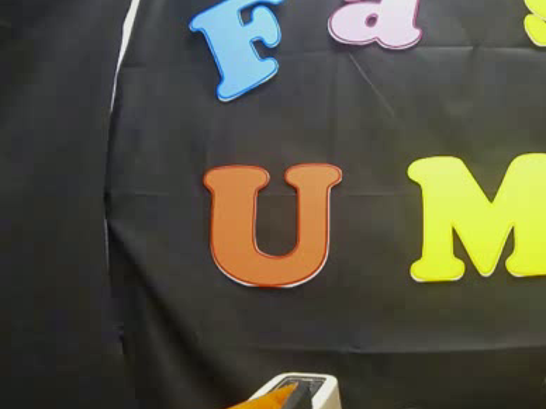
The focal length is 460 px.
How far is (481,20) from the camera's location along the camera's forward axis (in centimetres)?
91.8

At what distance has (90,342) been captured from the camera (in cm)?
97.0

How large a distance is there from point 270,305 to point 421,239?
1.227 feet

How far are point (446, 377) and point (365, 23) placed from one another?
96.2cm

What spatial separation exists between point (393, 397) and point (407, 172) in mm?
563

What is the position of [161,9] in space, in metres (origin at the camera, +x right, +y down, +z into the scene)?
(-0.381, -0.633, 1.207)

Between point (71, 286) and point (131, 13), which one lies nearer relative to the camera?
point (71, 286)

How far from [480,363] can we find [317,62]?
2.849ft

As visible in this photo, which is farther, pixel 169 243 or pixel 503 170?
pixel 169 243

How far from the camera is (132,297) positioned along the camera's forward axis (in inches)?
42.13

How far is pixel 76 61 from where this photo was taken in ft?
3.395

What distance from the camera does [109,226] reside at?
110.4 cm

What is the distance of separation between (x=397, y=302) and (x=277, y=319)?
27.1 cm

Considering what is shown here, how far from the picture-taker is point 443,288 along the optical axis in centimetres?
87.0

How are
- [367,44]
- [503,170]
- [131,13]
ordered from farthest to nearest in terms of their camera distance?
[131,13] > [367,44] > [503,170]

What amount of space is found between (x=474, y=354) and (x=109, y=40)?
1.267m

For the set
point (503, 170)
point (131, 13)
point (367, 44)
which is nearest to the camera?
point (503, 170)

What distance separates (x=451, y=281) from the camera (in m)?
0.868

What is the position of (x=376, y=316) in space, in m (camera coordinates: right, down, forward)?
(0.209, 0.274, 0.914)

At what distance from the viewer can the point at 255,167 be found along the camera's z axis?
3.445 feet

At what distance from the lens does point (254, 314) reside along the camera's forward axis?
0.999 metres

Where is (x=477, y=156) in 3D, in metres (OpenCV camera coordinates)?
(0.434, -0.119, 0.885)
